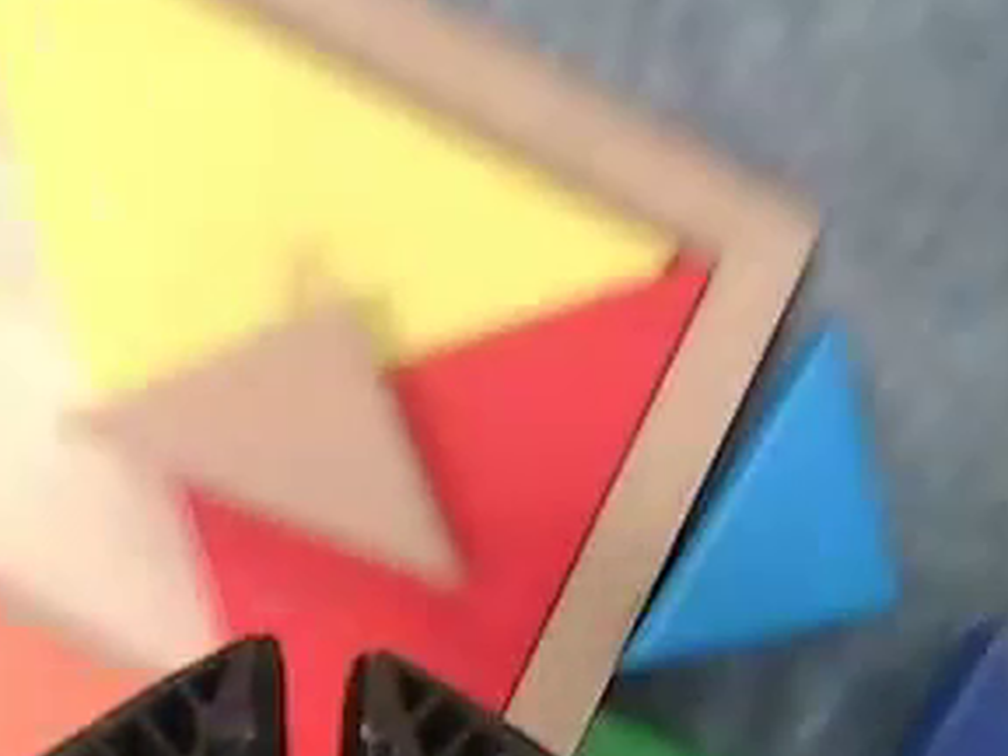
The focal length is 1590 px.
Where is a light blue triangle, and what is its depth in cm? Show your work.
Location: (775, 523)
Opposite edges: (715, 488), (894, 597)
Span in pixels = √((894 - 715)² + (597 - 488)²) = 210 px
True span ≈ 2.5 cm
Distance from the camera = focal length × true span / span in pixels = 1590 × 2.5 / 210 = 18.9 cm
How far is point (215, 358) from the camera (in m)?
0.183
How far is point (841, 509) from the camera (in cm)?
18.8
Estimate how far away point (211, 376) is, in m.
0.183
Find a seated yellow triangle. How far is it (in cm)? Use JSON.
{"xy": [197, 162], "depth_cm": 18.5}
